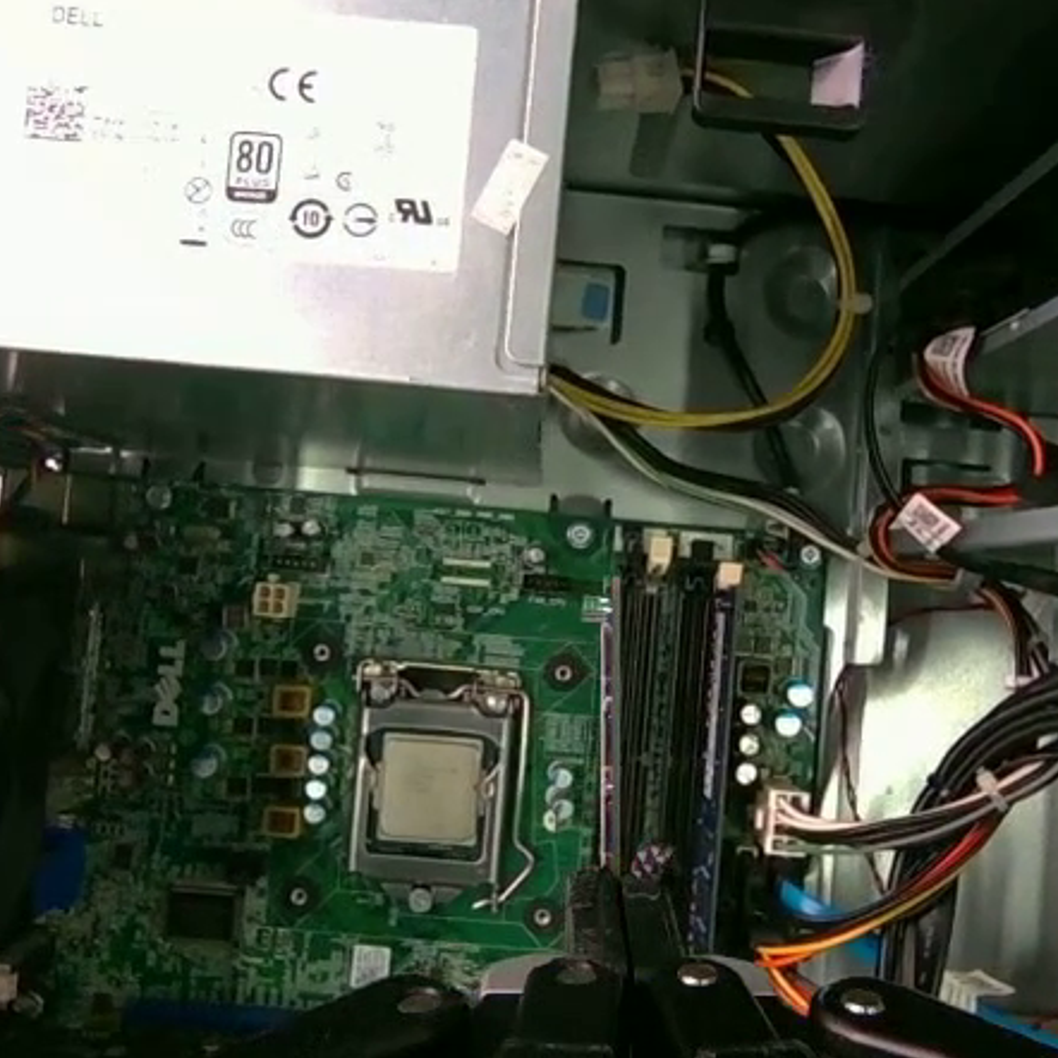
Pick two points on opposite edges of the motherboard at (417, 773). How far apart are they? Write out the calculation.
Physical size ≈ 20.8 cm
Edges: (73, 750), (749, 797)
Size in the image = √((749 − 73)² + (797 − 750)²) = 678 px
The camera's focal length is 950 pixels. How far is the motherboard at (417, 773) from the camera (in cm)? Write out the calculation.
Depth = focal length × physical size ÷ size in the image = 950 × 20.8 ÷ 678 = 29.1 cm
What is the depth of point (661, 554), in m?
0.28
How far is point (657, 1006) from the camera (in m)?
0.10
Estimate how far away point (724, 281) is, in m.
0.31
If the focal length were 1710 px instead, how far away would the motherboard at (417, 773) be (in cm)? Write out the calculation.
Depth = focal length × physical size ÷ size in the image = 1710 × 20.8 ÷ 678 = 52.5 cm
